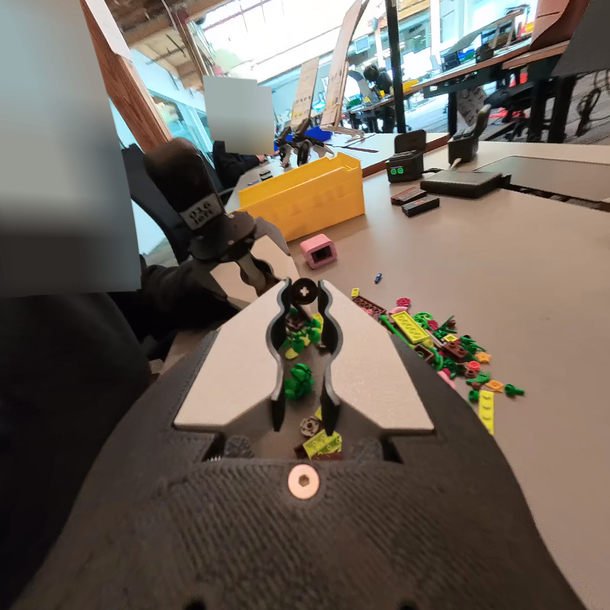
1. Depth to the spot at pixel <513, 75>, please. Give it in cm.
around 262.4 cm
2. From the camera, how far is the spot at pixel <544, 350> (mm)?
around 198 mm
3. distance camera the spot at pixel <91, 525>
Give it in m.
around 0.047 m
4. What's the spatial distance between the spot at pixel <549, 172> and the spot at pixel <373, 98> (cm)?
around 453.9 cm
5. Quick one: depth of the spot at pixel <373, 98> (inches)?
around 151.7 in
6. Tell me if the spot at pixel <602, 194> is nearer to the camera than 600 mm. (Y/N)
Y
